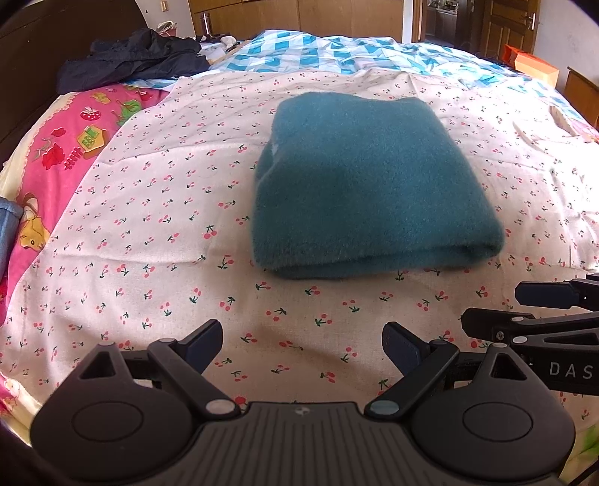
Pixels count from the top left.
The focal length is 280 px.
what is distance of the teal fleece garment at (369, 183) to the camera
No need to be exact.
Its depth is about 22 cm.
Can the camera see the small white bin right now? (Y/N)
N.
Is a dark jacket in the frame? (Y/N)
Y.
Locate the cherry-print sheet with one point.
(149, 209)
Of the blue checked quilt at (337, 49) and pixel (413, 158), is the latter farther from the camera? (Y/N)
N.
